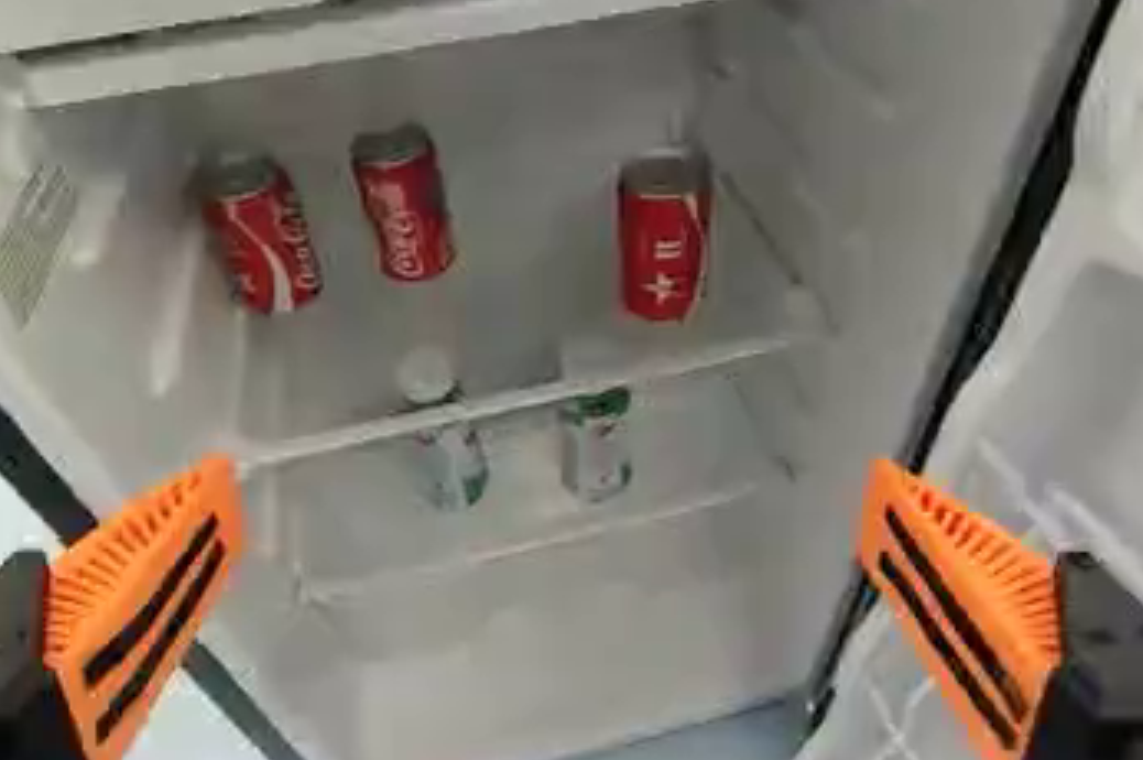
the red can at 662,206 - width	0.054 m
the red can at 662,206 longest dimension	0.106 m
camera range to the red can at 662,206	0.467 m
